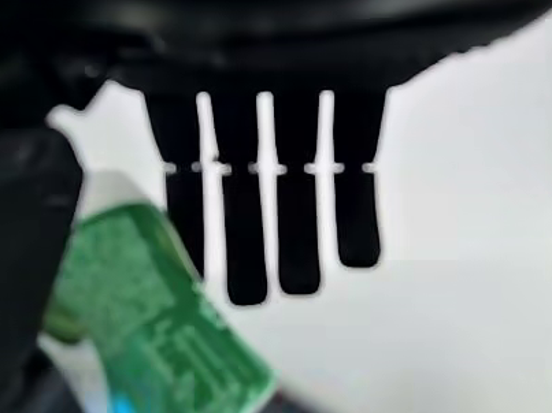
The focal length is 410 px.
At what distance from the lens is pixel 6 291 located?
6.7cm

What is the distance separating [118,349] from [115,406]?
12 millimetres

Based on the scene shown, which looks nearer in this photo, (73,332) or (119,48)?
(119,48)

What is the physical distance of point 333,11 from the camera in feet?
0.184

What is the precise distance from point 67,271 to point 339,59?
7.1cm

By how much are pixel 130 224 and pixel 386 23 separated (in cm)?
6.9

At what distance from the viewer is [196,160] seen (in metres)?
0.105

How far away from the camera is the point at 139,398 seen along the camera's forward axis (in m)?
0.094

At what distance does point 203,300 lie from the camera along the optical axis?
0.104 metres

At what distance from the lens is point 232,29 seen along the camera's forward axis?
0.187 feet

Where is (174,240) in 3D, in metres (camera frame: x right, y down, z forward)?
(-0.025, 0.008, 0.101)

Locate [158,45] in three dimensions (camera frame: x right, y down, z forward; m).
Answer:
(-0.017, -0.024, 0.060)

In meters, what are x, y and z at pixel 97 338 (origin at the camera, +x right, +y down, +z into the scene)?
(-0.038, 0.028, 0.091)

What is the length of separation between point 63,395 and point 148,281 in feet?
0.093

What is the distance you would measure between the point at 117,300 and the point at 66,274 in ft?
0.039

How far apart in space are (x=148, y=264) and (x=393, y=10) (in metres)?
0.074

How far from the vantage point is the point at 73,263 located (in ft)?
0.294

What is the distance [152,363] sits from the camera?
95 mm

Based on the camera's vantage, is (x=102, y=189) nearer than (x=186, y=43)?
No

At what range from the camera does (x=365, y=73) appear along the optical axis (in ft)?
0.235

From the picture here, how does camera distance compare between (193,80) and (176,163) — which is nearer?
(193,80)
